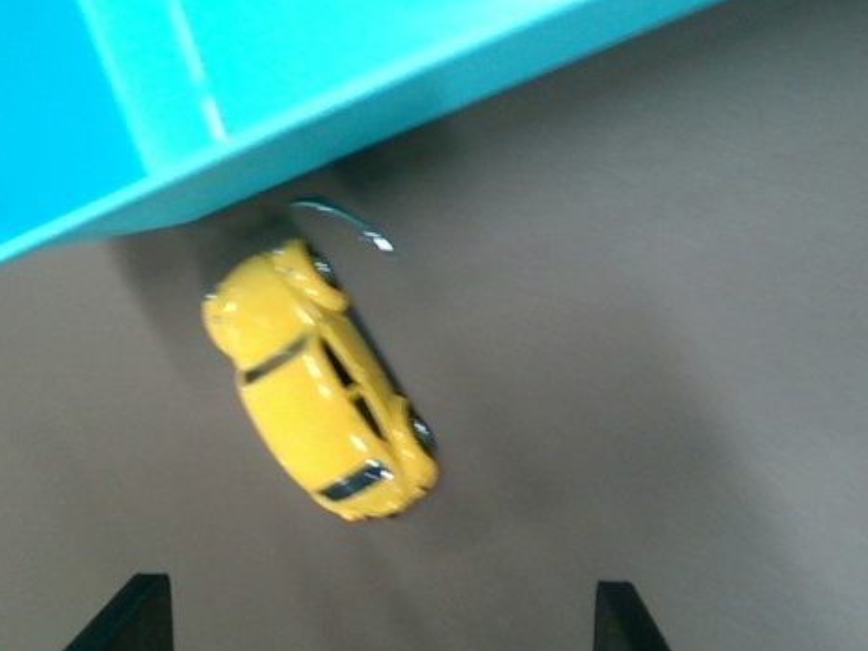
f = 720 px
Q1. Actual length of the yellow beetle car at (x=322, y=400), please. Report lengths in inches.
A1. 4.1

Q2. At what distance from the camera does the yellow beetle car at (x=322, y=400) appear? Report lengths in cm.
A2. 24.9

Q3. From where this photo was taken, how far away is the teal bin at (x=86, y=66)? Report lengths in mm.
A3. 264

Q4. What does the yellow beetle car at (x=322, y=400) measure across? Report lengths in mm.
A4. 49

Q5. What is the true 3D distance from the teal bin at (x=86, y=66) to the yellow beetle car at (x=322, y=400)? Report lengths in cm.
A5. 15.2

